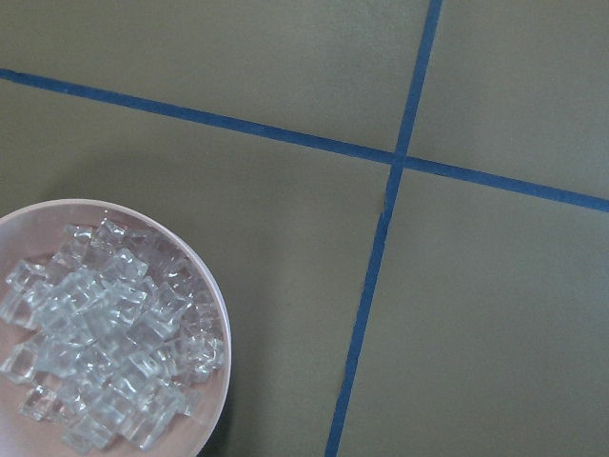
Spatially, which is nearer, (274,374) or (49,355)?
(49,355)

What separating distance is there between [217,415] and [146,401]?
0.071m

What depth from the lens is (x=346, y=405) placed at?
0.374m

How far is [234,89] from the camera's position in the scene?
1.220ft

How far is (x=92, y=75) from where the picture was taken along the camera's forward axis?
1.233ft

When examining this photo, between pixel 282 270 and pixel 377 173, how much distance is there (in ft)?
0.376

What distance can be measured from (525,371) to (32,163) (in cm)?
45.5

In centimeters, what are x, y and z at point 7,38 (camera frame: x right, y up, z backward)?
(-25.8, 16.3, -37.8)

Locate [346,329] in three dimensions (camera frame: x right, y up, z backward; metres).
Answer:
(0.035, -0.087, -0.372)

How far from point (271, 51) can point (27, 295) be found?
0.269 meters

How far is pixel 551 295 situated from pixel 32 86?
475mm

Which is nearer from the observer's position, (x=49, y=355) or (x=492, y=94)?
(x=49, y=355)

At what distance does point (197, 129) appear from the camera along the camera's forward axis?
1.225ft

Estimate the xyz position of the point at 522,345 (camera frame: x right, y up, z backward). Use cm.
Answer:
(18.1, -9.9, -36.7)

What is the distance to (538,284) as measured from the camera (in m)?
0.366

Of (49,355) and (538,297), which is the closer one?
(49,355)

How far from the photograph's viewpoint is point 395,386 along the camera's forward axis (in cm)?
37.2

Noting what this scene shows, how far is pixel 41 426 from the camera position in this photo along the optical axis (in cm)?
33.4

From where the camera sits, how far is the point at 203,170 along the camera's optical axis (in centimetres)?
37.4

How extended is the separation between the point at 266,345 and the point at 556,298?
9.65 inches

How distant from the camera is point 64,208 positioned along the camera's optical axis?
0.948 ft
